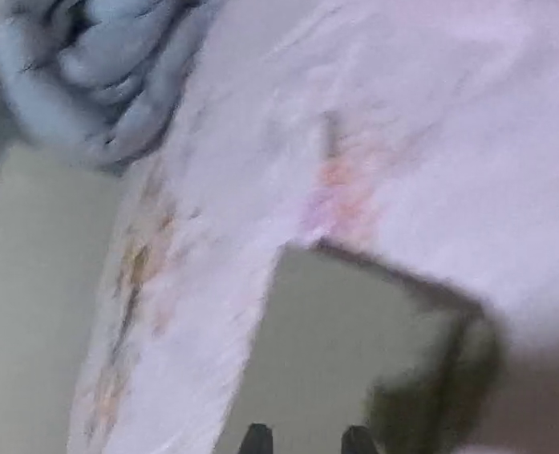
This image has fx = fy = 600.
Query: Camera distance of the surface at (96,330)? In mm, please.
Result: 1232 millimeters
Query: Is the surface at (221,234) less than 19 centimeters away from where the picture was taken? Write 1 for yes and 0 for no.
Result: 0
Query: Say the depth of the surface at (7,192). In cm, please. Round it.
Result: 180 centimeters
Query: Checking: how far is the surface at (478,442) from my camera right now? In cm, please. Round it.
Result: 16 centimeters
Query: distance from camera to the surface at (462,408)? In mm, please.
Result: 168 millimeters
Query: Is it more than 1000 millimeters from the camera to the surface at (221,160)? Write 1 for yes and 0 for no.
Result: 0
